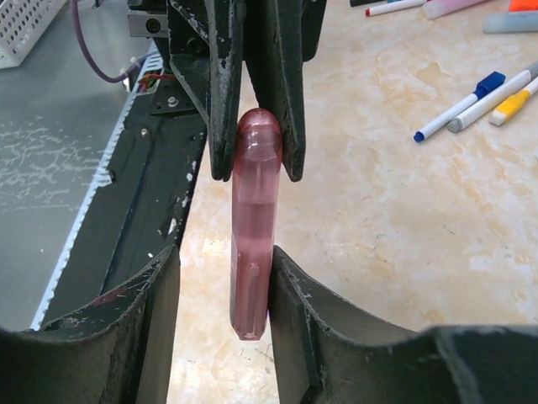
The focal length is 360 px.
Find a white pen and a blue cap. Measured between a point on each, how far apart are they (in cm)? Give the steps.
White pen: at (519, 82), depth ≈ 33.1 cm
Blue cap: at (493, 80), depth ≈ 33.7 cm
Offset in the image plane ≈ 2.0 cm
Depth offset = 33.7 - 33.1 = 0.6 cm
Distance = sqrt(offset in the image plane^2 + depth offset^2) = sqrt(2.0^2 + 0.6^2) = 2.1 cm
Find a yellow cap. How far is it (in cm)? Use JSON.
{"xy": [511, 105], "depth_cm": 31.8}
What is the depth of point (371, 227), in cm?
30.4
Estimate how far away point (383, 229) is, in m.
0.300
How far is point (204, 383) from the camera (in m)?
0.271
